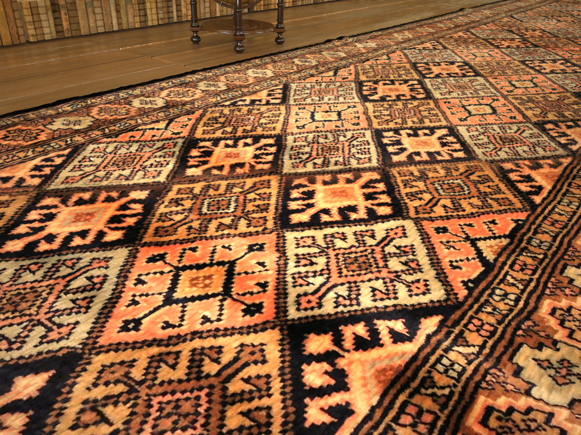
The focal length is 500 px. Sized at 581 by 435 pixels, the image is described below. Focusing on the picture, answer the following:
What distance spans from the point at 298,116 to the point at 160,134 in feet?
3.76

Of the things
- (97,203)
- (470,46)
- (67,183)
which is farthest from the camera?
(470,46)

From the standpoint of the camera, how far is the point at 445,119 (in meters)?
4.20

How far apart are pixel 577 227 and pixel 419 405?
1648 mm

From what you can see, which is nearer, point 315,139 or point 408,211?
point 408,211

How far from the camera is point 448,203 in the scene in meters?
2.89

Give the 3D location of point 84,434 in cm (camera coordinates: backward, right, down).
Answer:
(-152, -62, 63)

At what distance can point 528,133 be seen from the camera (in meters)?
3.99

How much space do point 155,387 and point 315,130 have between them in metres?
2.61

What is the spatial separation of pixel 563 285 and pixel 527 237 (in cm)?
42

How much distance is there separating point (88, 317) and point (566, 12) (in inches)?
461

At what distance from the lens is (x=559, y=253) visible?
8.15ft

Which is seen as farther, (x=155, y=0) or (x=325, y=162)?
(x=155, y=0)

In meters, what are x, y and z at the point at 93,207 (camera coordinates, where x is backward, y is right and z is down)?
(-2.72, -1.07, -0.11)

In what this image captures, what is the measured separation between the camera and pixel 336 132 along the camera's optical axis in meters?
3.84

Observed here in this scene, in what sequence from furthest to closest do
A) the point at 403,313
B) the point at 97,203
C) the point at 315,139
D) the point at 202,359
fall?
the point at 315,139 > the point at 97,203 > the point at 403,313 > the point at 202,359

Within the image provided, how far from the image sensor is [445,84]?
16.9ft

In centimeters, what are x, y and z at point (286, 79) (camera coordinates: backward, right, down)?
(-510, -4, -150)

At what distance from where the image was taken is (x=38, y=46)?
6.14 m

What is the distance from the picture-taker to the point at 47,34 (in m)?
6.30

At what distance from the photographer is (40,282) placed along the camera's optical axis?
215 cm

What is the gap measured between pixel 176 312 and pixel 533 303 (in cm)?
150
